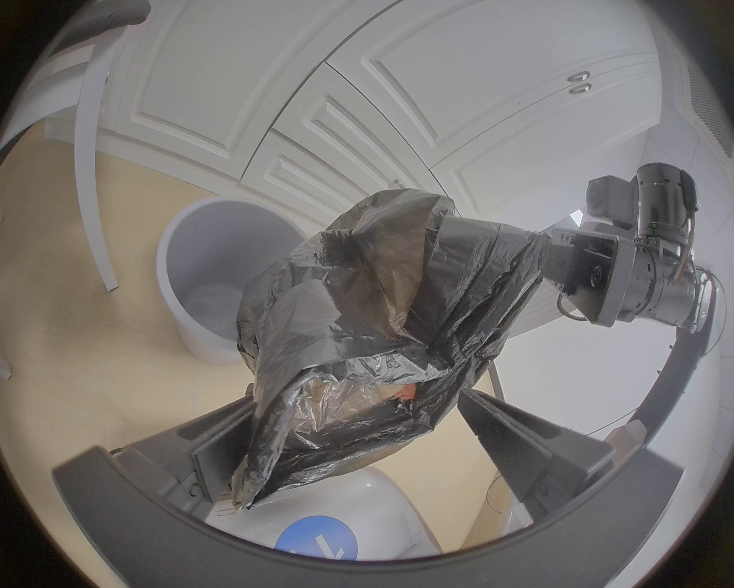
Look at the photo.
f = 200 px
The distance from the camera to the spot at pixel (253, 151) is 37.9cm.
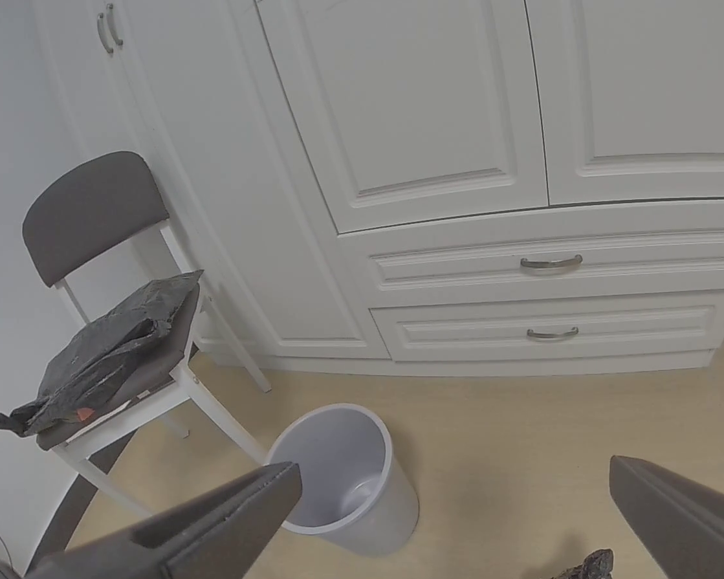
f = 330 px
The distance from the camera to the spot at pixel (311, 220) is 68.1cm.
